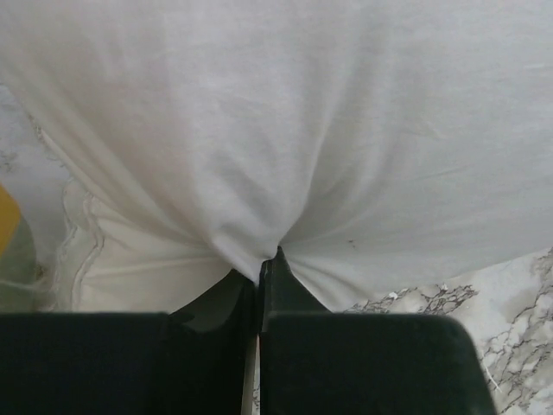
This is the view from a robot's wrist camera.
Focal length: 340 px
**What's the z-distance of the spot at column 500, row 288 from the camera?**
32.6 cm

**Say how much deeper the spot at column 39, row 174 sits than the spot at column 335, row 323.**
20.7 cm

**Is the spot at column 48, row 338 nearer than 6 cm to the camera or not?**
yep

